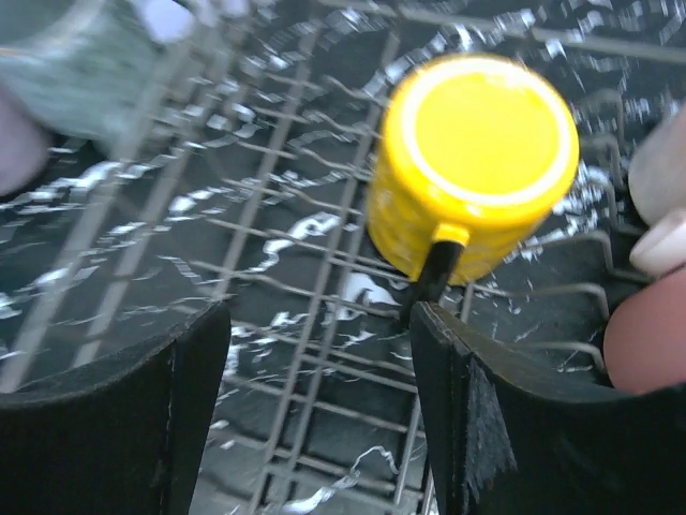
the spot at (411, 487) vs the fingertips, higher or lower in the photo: Lower
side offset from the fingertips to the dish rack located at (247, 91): 60 millimeters left
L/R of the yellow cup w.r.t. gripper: Right
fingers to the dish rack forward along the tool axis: 215 millimeters
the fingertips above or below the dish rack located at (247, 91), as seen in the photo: Below
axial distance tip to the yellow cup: 56 millimeters
